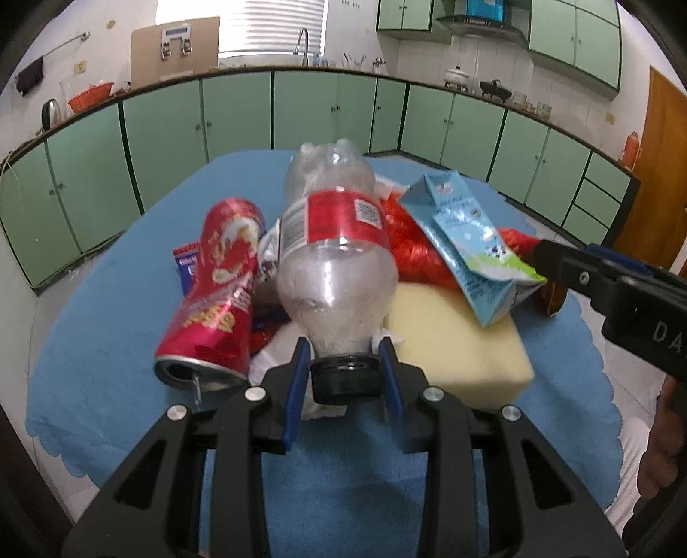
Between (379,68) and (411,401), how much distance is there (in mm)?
3056

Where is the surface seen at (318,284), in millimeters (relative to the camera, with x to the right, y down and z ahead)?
(-12, 1, 118)

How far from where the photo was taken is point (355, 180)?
5.85 inches

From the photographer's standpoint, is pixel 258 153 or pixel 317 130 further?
pixel 317 130

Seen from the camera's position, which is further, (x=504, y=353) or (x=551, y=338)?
(x=551, y=338)

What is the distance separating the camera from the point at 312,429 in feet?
0.44

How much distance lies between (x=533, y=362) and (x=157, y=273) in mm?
350

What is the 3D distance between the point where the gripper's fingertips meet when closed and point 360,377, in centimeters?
3.2

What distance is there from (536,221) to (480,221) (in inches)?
82.16

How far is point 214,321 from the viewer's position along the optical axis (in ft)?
0.41

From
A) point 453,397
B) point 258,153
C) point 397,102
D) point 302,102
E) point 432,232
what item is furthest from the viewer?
point 397,102

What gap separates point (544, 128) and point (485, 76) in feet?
3.19

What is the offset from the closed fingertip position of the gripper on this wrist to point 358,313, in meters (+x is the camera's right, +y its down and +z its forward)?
(0.006, -0.021, -0.014)

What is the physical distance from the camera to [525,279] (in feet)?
0.46

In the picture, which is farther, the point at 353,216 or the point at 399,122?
the point at 399,122

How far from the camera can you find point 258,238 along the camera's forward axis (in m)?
0.17

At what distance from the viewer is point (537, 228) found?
5.129 ft

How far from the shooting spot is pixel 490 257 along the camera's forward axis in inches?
6.43

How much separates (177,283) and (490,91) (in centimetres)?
254.7

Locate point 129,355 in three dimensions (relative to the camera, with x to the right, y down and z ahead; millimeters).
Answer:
(-166, 56, 145)

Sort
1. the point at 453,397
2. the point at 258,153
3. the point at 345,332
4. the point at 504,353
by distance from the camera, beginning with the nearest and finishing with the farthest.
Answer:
1. the point at 453,397
2. the point at 345,332
3. the point at 504,353
4. the point at 258,153

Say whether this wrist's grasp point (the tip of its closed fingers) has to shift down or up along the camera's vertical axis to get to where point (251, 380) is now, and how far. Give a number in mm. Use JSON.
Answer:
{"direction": "down", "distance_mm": 19}

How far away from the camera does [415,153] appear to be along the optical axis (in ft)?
7.38

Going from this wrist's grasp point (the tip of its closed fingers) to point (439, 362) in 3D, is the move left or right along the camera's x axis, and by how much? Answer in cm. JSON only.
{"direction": "right", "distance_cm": 5.3}

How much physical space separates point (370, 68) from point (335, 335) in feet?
9.61

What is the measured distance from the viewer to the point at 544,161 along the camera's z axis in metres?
1.41

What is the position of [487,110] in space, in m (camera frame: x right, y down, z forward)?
(1.127, -1.366, 1.541)
